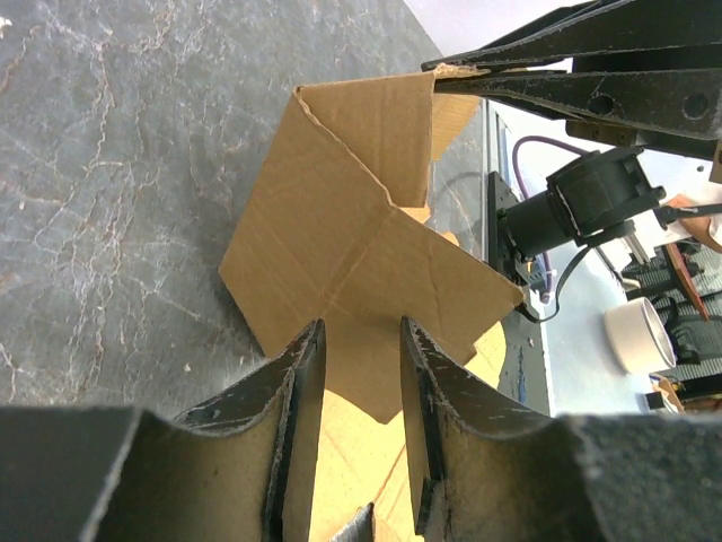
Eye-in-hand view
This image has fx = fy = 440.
Query: Looking at this photo, what's the depth of the spot at pixel (x=134, y=299)? Answer in a sentence.
Result: Looking through the camera, the spot at pixel (x=134, y=299) is about 6.8 inches away.
Query: Who's closer to the camera, the spot at pixel (x=480, y=363) or the spot at pixel (x=109, y=323)? Answer in a sentence.
Result: Between the spot at pixel (x=480, y=363) and the spot at pixel (x=109, y=323), the lens is nearest to the spot at pixel (x=109, y=323).
Query: Distance from camera to the spot at pixel (x=151, y=338): does it exceed 10 inches?
Result: no
Query: Say the depth of the spot at pixel (x=696, y=132). Answer in a sentence.
Result: Along the camera's viewing axis, the spot at pixel (x=696, y=132) is 5.8 inches out.
Query: What is the Euclidean distance between the spot at pixel (x=696, y=132) and the spot at pixel (x=480, y=363)? Answer in a sentence.
Result: The spot at pixel (x=696, y=132) and the spot at pixel (x=480, y=363) are 9.6 inches apart.
Query: Checking: how far is the spot at pixel (x=424, y=286) from the spot at pixel (x=422, y=143)? Answer in a sentence.
Result: The real-world distance between the spot at pixel (x=424, y=286) and the spot at pixel (x=422, y=143) is approximately 1.8 inches.
